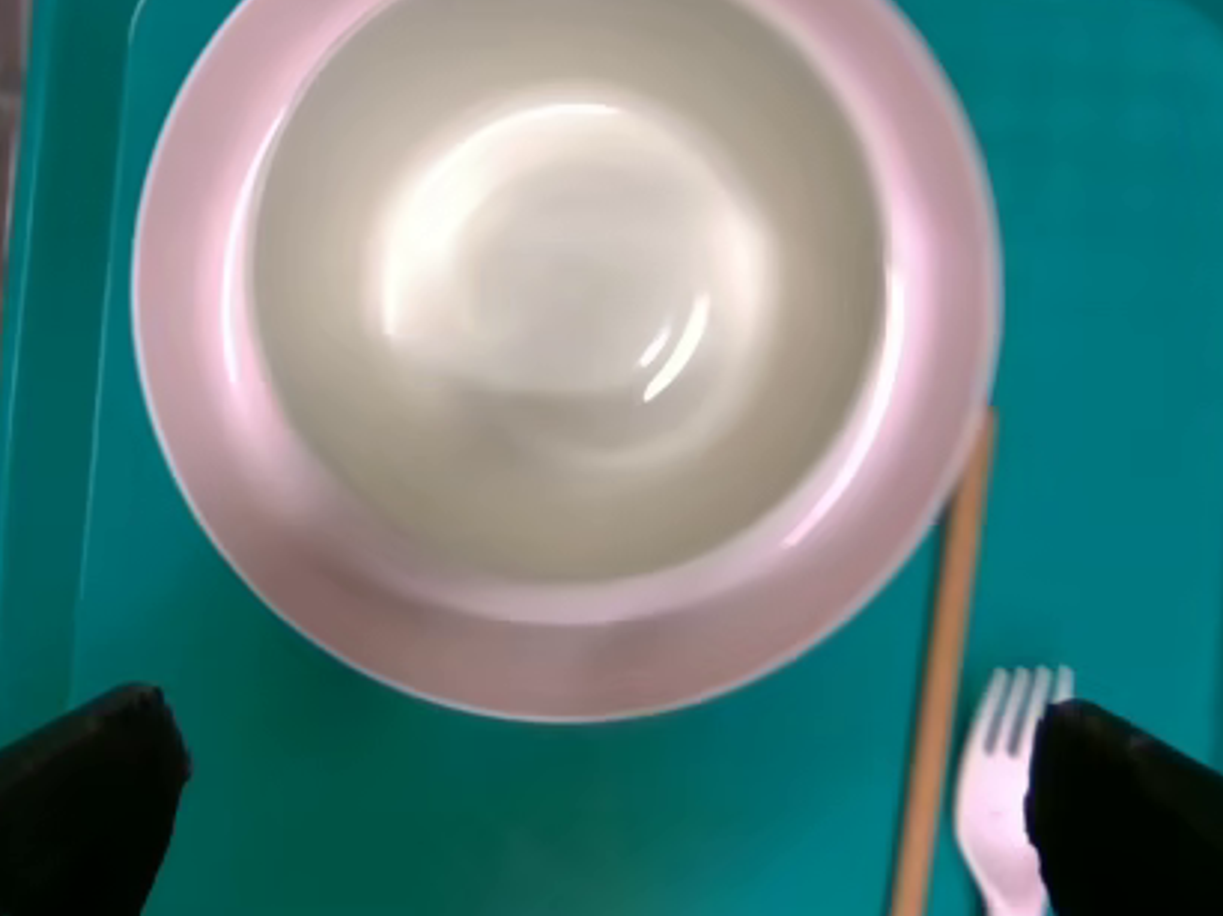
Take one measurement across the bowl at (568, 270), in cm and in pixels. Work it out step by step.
Real size ≈ 18.7 cm
Opposite edges: (134, 263), (997, 317)
Size in the image = √((997 - 134)² + (317 - 263)²) = 865 px
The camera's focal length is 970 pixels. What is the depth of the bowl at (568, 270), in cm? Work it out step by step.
Distance = focal length × real size / size in the image = 970 × 18.7 / 865 = 21.0 cm
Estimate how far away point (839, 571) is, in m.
0.213
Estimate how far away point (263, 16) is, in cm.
20.8
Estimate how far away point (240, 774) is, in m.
0.226
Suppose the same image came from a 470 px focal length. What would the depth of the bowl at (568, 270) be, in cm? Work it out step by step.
Distance = focal length × real size / size in the image = 470 × 18.7 / 865 = 10.2 cm
